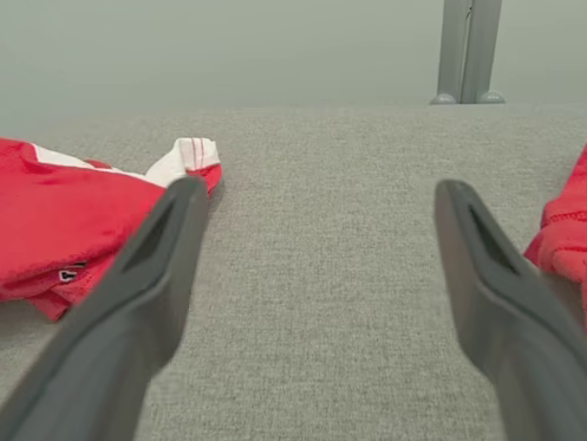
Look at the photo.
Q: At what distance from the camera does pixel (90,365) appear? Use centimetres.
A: 7.1
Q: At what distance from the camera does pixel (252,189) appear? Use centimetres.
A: 36.4
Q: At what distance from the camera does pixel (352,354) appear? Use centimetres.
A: 25.6
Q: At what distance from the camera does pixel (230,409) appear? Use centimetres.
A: 23.9
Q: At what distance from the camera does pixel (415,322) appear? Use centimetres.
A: 26.7
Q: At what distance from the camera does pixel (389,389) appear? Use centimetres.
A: 24.0
